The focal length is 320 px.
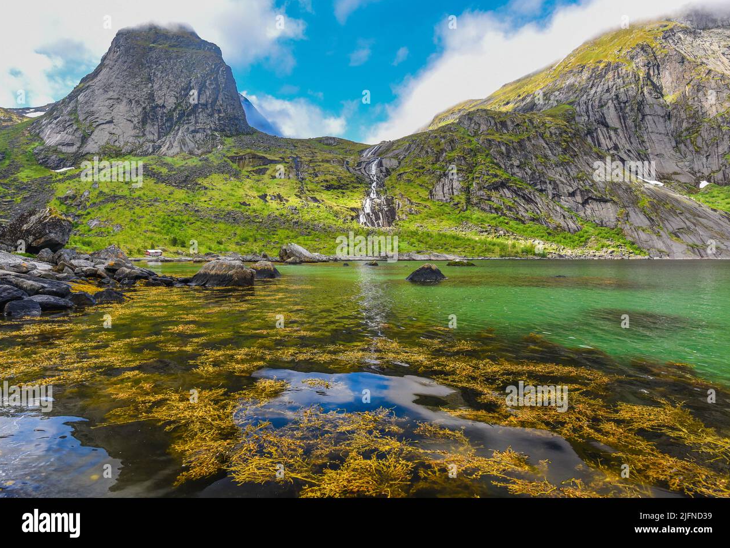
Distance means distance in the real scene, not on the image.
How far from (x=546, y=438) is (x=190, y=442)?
6704mm

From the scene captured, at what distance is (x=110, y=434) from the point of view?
6162 millimetres

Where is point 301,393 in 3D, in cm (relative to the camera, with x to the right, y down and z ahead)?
(-164, 311, 839)

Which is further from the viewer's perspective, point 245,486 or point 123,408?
point 123,408

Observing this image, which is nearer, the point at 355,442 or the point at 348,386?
the point at 355,442

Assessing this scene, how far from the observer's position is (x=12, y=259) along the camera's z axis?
26.2m

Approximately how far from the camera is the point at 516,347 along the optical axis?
42.6 feet

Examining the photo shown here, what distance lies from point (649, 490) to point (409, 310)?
16.7m

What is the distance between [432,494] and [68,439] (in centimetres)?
655

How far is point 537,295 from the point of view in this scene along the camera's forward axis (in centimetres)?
2923

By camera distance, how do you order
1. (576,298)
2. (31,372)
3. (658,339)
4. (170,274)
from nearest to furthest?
(31,372)
(658,339)
(576,298)
(170,274)

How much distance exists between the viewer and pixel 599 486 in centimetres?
474

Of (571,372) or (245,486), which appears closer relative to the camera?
(245,486)

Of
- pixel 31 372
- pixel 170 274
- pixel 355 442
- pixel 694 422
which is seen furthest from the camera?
pixel 170 274

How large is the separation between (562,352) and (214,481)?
12.5 meters

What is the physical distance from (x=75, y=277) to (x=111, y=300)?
9.49m

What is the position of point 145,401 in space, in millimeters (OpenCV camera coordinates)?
(-5233, 3041, 7723)

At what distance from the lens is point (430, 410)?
7.39m

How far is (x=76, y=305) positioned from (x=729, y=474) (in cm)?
2905

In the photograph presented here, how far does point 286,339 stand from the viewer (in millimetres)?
13969

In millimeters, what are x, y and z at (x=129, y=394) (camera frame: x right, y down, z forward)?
(-5877, 3017, 8102)

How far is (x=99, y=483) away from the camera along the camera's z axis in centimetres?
465

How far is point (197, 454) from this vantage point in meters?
5.54
